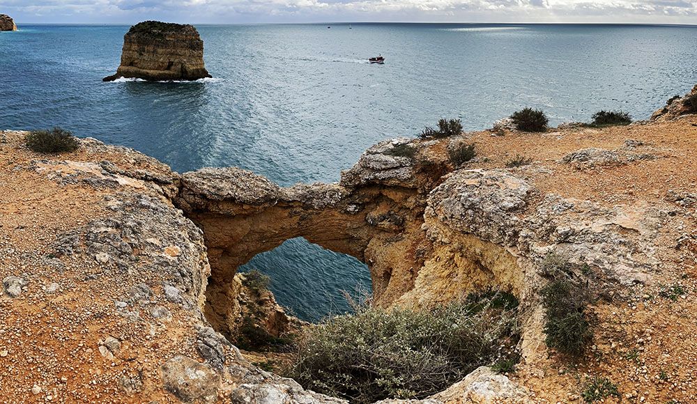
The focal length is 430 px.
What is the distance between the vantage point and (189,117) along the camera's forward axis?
5512cm

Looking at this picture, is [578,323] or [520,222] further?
[520,222]

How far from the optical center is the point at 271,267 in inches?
1233

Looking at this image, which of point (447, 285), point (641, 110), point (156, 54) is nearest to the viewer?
point (447, 285)

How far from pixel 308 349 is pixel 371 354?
1633 millimetres

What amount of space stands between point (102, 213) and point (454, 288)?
11.7 m

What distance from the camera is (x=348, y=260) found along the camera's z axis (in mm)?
32688

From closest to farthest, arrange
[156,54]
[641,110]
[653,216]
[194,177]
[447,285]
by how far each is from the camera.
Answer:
[653,216], [447,285], [194,177], [641,110], [156,54]

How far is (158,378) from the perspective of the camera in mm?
8203

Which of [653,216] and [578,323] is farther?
[653,216]

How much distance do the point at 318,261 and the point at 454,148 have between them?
51.0ft

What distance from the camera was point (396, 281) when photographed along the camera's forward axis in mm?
19375

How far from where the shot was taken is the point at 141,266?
1081 centimetres

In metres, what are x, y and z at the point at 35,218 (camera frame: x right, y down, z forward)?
(-8.43, 0.44, 11.65)

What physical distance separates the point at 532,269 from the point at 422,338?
3.65 m

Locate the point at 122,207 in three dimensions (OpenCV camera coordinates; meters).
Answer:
(-6.80, 0.16, 12.98)

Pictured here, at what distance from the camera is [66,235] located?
36.1 feet

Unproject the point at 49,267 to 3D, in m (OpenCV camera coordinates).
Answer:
(-6.86, 1.51, 9.89)

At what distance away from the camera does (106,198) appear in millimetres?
13242

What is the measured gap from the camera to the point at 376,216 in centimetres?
2200

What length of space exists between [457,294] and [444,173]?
6637 millimetres

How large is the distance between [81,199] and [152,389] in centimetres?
750

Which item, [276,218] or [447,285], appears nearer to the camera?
[447,285]
